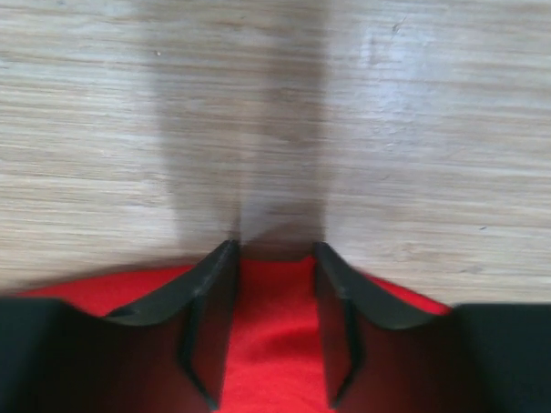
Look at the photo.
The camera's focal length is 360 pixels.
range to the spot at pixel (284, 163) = 12.5 centimeters.
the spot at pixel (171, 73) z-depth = 10.7 centimeters.
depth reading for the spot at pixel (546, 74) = 10.6 centimeters.
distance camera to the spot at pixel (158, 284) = 15.1 centimeters.
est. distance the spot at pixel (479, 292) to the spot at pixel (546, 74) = 10.2 centimeters.
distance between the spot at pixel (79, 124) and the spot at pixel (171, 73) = 3.7 centimeters.
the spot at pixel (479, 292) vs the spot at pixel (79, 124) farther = The spot at pixel (479, 292).
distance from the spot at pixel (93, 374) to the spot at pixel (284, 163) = 9.3 centimeters.
